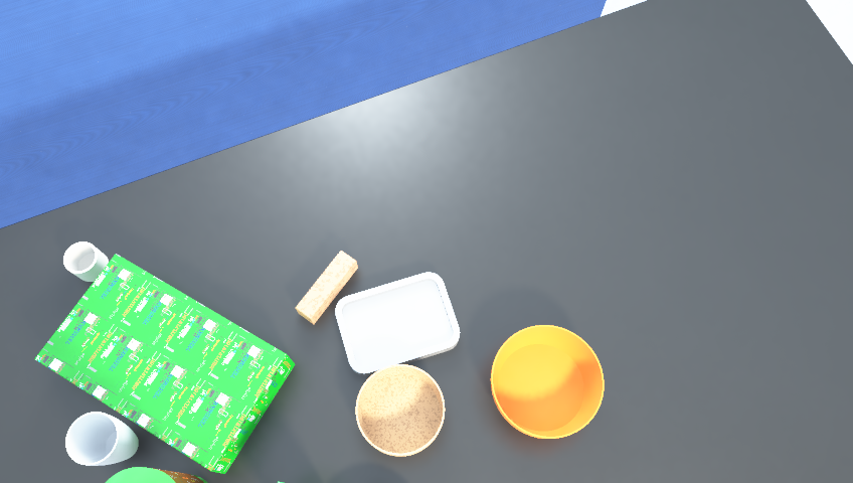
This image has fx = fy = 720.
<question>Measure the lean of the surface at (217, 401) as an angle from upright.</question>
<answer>Roughly 90 degrees</answer>
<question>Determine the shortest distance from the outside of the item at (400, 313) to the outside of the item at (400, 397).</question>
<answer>Roughly 0.2 inches</answer>
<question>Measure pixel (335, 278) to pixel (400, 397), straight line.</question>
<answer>Roughly 5.7 inches</answer>
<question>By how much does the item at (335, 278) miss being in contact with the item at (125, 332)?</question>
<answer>Roughly 1.8 inches</answer>
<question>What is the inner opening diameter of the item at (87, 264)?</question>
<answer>Roughly 1.2 inches</answer>
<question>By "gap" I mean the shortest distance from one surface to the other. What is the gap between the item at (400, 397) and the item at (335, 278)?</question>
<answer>Roughly 3.6 inches</answer>
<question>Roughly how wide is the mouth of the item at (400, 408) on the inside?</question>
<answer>Roughly 3.3 inches</answer>
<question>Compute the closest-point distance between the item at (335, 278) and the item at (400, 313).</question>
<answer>Roughly 0.4 inches</answer>
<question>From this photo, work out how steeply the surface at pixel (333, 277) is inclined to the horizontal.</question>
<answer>Roughly 1 degree</answer>
